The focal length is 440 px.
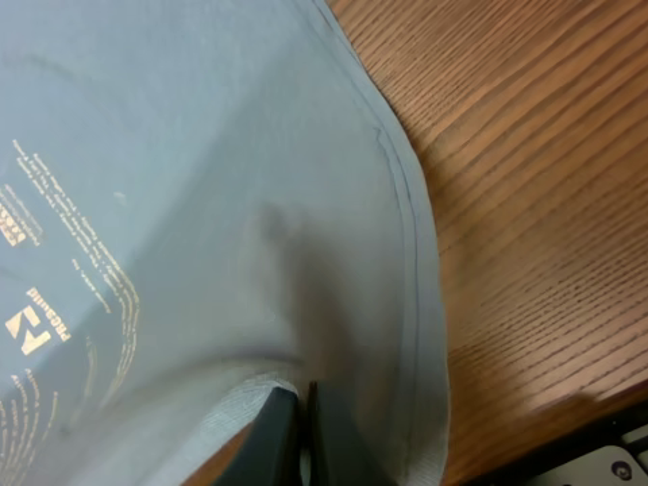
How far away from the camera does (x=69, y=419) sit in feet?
1.312

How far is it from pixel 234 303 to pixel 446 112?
196mm

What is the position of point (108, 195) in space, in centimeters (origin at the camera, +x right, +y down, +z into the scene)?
(-17.2, -3.8, 34.0)

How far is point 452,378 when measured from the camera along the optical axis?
0.964ft

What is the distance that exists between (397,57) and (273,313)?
7.49 inches

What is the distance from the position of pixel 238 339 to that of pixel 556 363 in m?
0.215

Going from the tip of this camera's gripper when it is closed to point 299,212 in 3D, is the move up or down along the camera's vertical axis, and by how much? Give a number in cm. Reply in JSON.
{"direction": "up", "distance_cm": 5.5}

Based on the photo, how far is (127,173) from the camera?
0.331 meters

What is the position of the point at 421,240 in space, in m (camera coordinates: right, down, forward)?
(0.061, -0.001, 0.280)

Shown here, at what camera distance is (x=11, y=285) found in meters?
0.388

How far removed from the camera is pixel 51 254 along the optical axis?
0.367 metres

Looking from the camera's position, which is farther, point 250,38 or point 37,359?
point 37,359

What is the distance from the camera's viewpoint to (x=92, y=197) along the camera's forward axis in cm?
34.5

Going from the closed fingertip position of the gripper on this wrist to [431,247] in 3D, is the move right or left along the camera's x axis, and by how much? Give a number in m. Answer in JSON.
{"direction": "right", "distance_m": 0.072}

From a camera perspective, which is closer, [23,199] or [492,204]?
[492,204]

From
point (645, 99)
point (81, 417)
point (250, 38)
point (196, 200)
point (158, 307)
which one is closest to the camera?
point (645, 99)

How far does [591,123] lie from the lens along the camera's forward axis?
0.245 m

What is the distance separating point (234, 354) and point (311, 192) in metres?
0.140

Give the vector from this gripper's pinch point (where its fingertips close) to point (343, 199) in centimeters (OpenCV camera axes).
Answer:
(1.7, -6.3, 19.2)

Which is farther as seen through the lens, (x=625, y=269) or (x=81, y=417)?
(x=81, y=417)

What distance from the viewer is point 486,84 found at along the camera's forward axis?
10.03 inches

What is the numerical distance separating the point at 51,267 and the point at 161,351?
126 mm

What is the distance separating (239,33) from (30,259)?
0.892 ft

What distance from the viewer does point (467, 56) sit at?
10.02 inches

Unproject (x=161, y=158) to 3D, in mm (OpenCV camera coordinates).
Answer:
(-122, -63, 321)

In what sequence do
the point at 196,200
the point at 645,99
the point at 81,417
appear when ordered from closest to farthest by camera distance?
the point at 645,99
the point at 196,200
the point at 81,417

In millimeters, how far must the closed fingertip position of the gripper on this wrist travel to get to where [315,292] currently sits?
211
